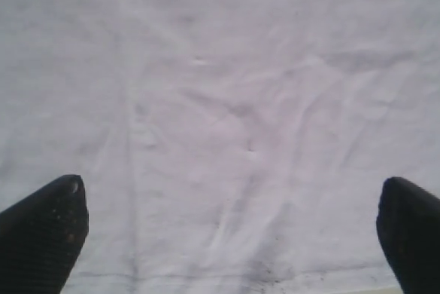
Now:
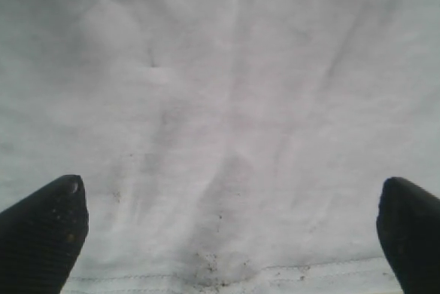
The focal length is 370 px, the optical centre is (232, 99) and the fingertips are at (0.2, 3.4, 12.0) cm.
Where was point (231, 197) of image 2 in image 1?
[285, 226]
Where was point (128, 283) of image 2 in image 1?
[215, 281]
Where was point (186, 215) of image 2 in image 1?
[256, 238]
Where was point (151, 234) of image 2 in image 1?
[233, 249]
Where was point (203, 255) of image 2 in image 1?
[265, 262]
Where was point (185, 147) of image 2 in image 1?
[261, 196]
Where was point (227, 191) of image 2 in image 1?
[283, 223]
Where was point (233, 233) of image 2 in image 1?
[284, 249]
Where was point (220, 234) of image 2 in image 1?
[276, 250]
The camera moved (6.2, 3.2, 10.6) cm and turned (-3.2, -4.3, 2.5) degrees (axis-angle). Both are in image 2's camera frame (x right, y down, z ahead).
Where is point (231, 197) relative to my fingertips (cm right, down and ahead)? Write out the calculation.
In image 1: (285, 226)
Lens distortion: small
Corrected for the turn = (285, 226) rotated by (3.2, 4.3, -2.5) degrees = (318, 202)
Disparity in x = 318 - 231 = 87 px
Pixels from centre = 318 - 232 = 86 px
Depth = (focal length × move right - pixels from centre × move ahead) / disparity = (370 × 6.2 - 86 × 10.6) / 87 = (2294 - 911.6) / 87 = 1382.4 / 87 = 15.9 cm
Right of the camera = (x - centre x) × depth / focal length = (231 - 232) × 15.9 / 370 = 0.0 cm
Down from the camera = (y - centre y) × depth / focal length = (197 - 99) × 15.9 / 370 = 4.2 cm
Offset = (right, down, depth) - fingertips = (0.0, 4.2, 15.9) - (0.2, 3.4, 12.0) = (-0.2, 0.8, 3.9) cm
Between the fingers? no
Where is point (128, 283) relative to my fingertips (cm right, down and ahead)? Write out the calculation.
In image 1: (215, 281)
Lens distortion: small
Corrected for the turn = (215, 281) rotated by (3.2, 4.3, -2.5) degrees = (250, 256)
Disparity in x = 250 - 128 = 122 px
Pixels from centre = 250 - 232 = 18 px
Depth = (focal length × move right - pixels from centre × move ahead) / disparity = (370 × 6.2 - 18 × 10.6) / 122 = (2294 - 190.8) / 122 = 2103.2 / 122 = 17.2 cm
Right of the camera ≈ -4.8 cm
Down from the camera ≈ 8.4 cm
Offset = (right, down, depth) - fingertips = (-4.8, 8.4, 17.2) - (0.2, 3.4, 12.0) = (-5.0, 5.0, 5.2) cm
Between the fingers? no
